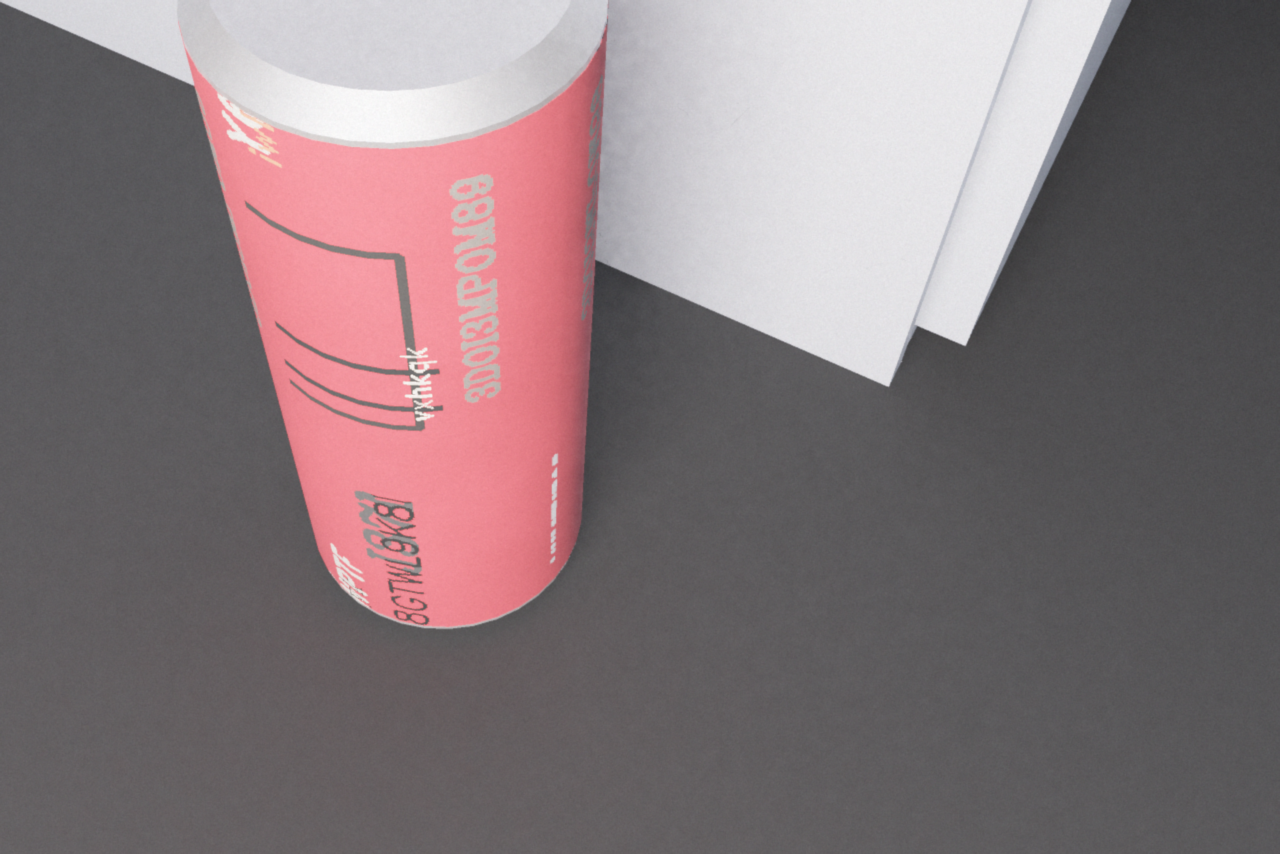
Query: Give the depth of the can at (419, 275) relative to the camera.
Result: 17.7 cm.
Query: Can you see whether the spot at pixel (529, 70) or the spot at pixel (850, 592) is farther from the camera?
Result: The spot at pixel (850, 592).
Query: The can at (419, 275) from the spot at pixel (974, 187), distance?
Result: 13.2 cm.
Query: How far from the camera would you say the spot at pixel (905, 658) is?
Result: 26.8 cm.
